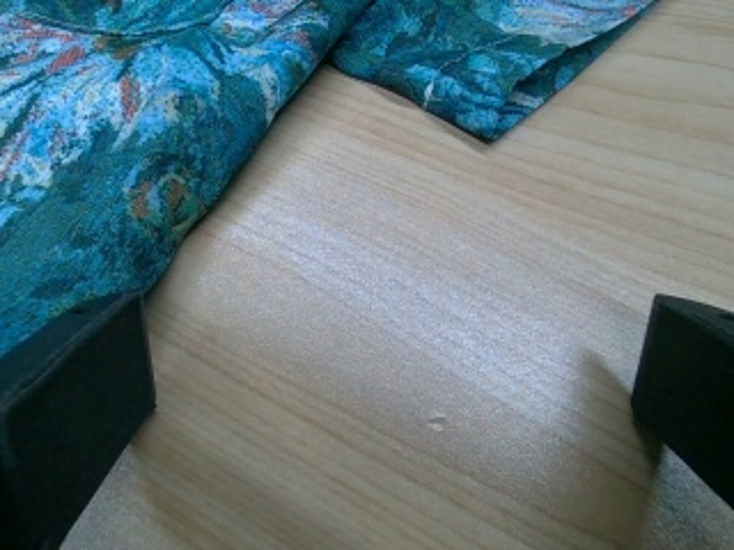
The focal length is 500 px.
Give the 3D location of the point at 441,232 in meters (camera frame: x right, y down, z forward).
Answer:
(0.017, -0.010, 0.113)

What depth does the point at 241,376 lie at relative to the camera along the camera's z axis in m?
0.096

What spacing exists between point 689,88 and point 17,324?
0.540 feet

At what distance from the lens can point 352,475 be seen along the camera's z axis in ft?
0.292

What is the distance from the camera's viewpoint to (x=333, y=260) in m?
0.109

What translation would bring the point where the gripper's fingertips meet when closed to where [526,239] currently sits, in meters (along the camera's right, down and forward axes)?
(0.032, -0.014, 0.001)

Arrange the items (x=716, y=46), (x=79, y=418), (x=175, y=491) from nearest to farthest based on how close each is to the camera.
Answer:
(x=79, y=418) → (x=175, y=491) → (x=716, y=46)

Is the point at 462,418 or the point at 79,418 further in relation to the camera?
the point at 462,418

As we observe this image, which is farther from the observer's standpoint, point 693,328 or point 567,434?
point 567,434

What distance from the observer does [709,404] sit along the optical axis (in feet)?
0.236

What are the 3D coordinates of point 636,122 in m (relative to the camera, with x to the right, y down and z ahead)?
(0.069, -0.039, 0.131)

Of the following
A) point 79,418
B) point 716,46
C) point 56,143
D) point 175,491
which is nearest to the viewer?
point 79,418

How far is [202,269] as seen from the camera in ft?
0.351

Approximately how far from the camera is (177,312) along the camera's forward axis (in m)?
0.102

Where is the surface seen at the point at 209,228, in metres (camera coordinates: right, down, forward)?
(-0.036, -0.011, 0.112)

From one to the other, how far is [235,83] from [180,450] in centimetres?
7.8

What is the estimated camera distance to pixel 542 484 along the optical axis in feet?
0.294

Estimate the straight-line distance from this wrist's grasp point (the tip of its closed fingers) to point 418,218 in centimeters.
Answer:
2.1

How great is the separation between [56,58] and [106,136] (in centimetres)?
3.7

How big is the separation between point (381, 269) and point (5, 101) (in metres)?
0.101

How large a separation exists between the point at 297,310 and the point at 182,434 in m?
0.032

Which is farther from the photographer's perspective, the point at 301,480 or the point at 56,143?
the point at 56,143

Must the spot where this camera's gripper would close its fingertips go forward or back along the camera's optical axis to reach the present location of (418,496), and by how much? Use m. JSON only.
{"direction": "back", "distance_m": 0.025}

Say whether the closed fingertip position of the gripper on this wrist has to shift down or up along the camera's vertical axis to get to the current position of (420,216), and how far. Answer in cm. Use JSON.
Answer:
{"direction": "up", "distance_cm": 2.0}

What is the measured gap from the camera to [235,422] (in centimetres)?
9.2

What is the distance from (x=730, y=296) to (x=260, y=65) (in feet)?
0.379

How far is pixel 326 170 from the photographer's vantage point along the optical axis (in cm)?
12.0
